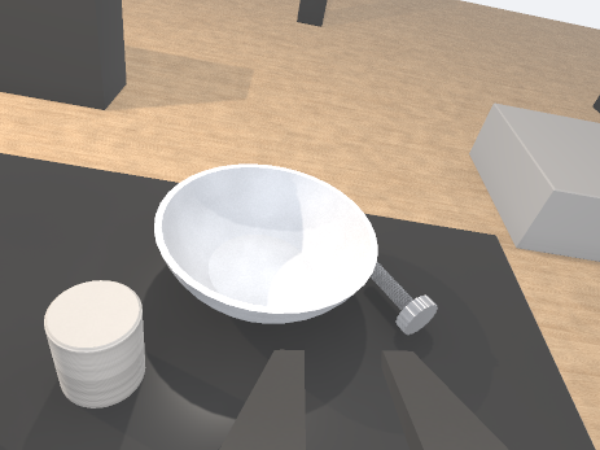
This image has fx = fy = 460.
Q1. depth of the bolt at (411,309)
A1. It's 20.0 centimeters away.

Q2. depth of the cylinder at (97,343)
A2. It's 13.9 centimeters away.

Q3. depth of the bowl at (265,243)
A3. It's 23.4 centimeters away.

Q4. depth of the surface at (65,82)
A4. It's 148.5 centimeters away.

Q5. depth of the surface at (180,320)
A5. It's 19.3 centimeters away.

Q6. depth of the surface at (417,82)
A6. It's 231.0 centimeters away.

